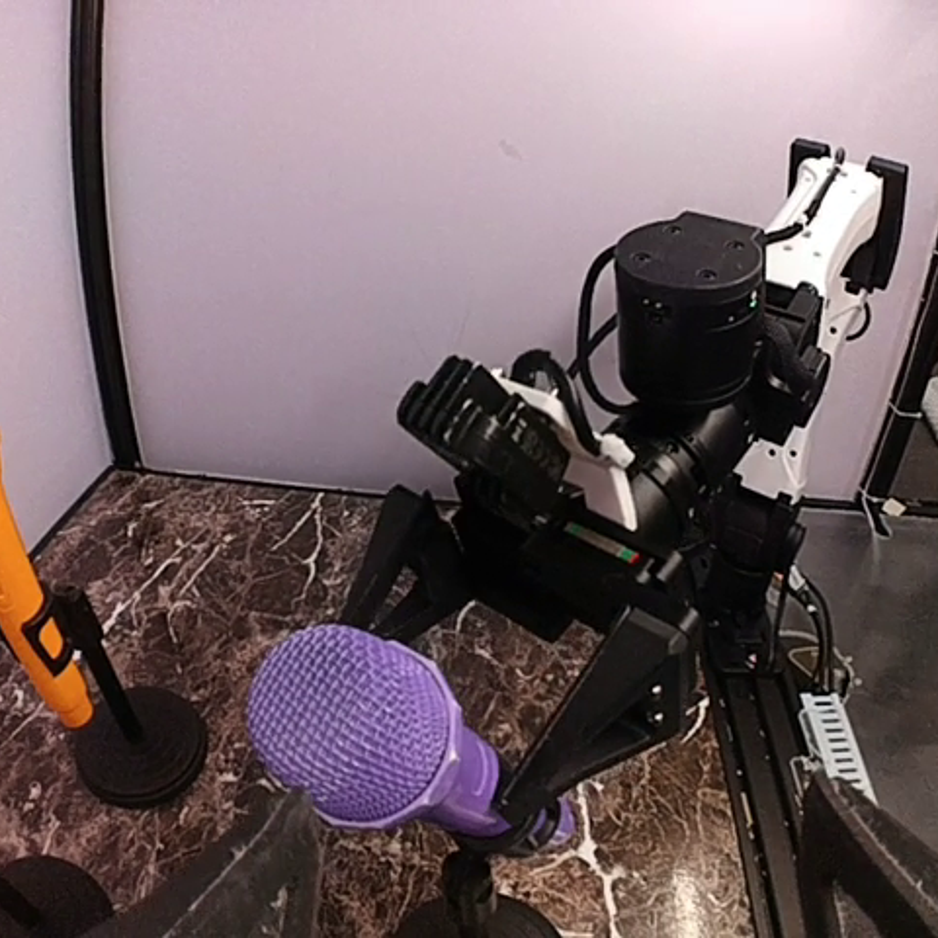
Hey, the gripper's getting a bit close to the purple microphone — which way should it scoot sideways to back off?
Right
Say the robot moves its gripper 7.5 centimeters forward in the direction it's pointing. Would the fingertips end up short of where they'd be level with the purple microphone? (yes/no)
No
